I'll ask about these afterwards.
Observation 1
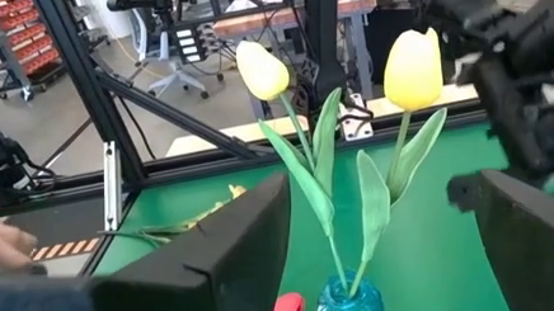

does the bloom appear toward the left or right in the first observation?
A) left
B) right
B

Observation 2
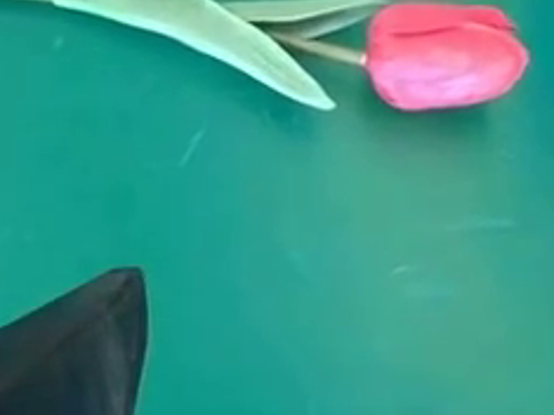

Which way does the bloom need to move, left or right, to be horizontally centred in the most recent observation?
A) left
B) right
A

